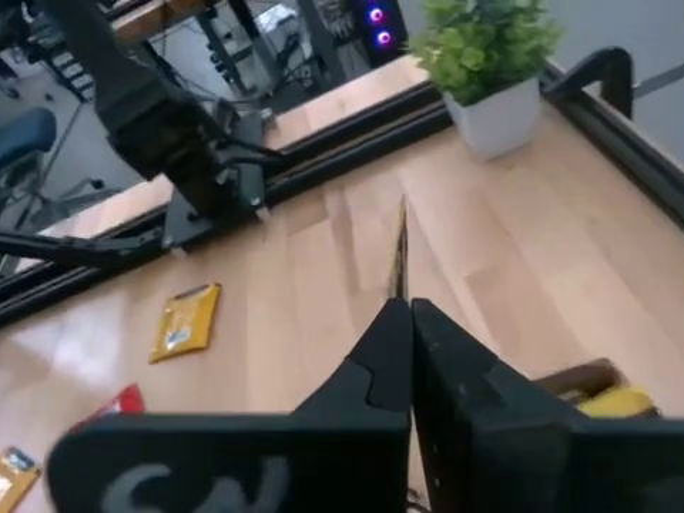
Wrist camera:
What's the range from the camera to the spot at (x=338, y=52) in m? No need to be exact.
2.2 meters
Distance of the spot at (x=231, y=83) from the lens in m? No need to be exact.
3.0 meters
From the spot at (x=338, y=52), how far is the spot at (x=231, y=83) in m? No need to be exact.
1.1 meters
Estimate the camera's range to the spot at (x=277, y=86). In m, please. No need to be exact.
2.6 meters
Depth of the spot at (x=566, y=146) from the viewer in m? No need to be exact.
0.4 meters
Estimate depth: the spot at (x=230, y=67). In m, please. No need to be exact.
3.0 meters
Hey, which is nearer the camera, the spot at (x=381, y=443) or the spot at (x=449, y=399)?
the spot at (x=381, y=443)
